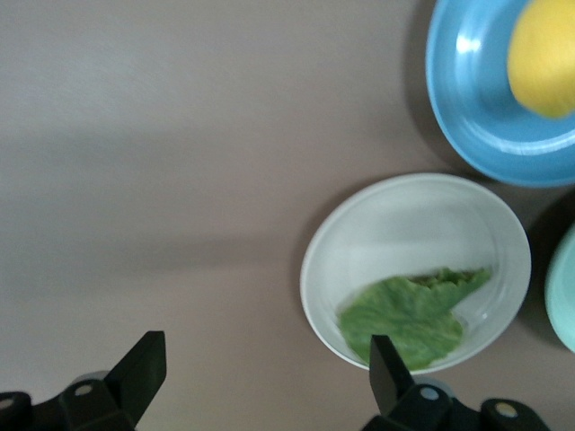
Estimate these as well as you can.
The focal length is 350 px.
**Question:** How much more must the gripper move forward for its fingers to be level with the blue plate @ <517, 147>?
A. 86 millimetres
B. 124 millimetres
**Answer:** B

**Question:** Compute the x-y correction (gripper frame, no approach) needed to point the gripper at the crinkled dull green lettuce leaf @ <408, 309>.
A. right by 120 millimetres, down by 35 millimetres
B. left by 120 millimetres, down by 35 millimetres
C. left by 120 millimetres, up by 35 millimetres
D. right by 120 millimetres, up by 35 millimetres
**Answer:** A

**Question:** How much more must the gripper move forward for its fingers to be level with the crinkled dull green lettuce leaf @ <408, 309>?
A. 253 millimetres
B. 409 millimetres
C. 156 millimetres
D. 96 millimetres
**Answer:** C

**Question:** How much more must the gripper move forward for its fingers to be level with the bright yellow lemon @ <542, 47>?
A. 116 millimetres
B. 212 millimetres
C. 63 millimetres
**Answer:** C

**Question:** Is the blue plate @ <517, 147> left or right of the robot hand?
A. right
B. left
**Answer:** A

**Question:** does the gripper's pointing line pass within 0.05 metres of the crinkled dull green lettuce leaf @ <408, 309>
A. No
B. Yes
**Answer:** A

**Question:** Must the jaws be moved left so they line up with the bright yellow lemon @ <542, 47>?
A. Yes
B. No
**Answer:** B

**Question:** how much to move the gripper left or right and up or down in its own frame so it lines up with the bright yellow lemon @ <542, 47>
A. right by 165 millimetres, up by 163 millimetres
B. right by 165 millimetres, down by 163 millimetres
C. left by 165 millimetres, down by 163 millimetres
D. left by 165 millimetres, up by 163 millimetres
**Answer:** A

